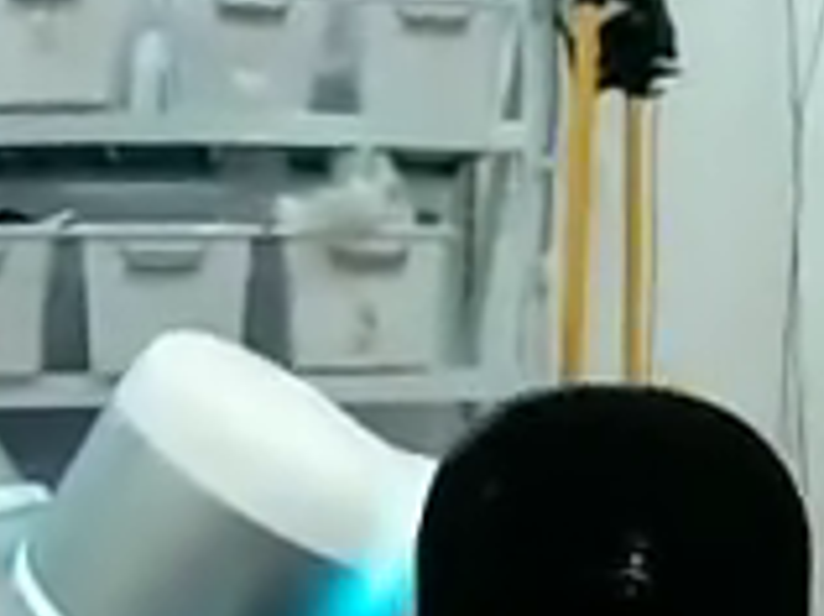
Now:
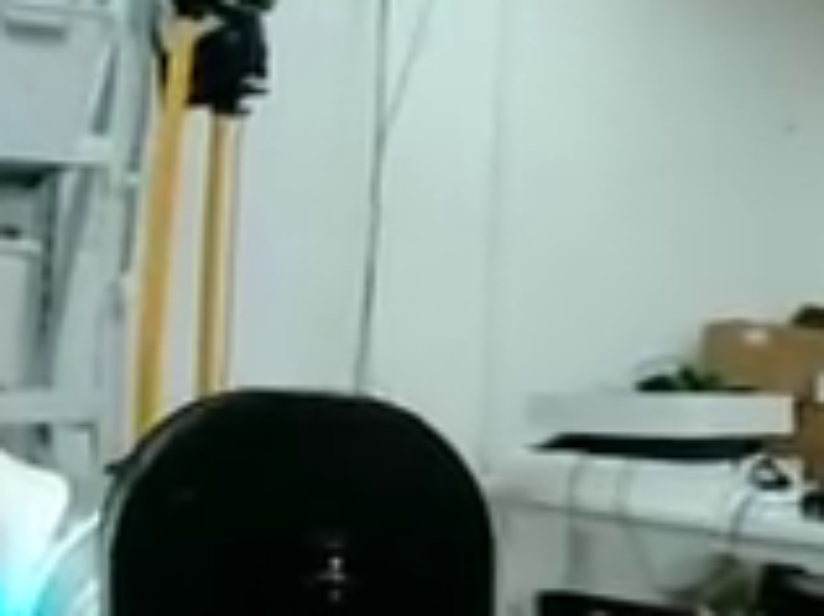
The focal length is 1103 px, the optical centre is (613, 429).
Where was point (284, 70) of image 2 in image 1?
[693, 49]
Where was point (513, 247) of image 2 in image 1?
out of view
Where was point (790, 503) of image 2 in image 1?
out of view
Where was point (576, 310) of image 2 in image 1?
out of view
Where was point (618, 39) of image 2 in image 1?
out of view
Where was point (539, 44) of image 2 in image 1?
out of view
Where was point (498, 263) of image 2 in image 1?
out of view
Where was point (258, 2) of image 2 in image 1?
out of view
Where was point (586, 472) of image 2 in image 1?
out of view
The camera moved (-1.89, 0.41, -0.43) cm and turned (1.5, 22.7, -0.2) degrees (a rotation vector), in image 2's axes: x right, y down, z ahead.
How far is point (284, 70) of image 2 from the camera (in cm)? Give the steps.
In image 1: (693, 49)
Lens distortion: too large to triangulate
Depth ≈ 236.2 cm
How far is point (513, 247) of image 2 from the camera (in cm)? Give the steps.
In image 1: out of view, so can't triangulate
Depth ≈ 287.5 cm
